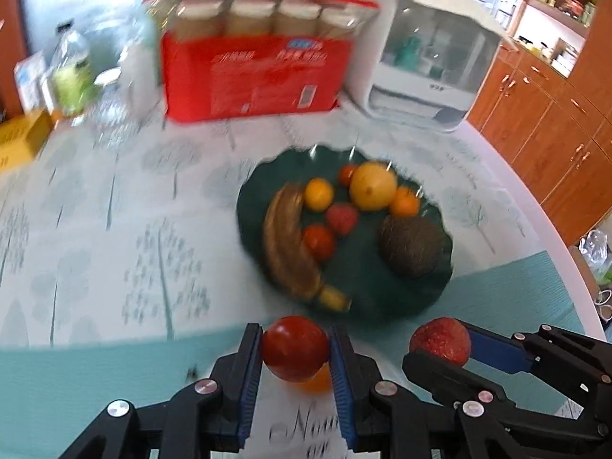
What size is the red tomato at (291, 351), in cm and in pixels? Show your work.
Actual size ≈ 2.6 cm
Opposite edges: (271, 371), (317, 326)
Size in pixels = √((317 − 271)² + (371 − 326)²) = 64 px
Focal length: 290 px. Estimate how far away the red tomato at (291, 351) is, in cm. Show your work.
Depth = focal length × actual size ÷ size in pixels = 290 × 2.6 ÷ 64 = 11.8 cm
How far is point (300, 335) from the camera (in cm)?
10.9
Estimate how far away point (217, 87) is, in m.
0.34
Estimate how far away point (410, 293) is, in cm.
27.2
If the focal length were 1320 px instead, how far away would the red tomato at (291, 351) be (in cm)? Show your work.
Depth = focal length × actual size ÷ size in pixels = 1320 × 2.6 ÷ 64 = 53.6 cm
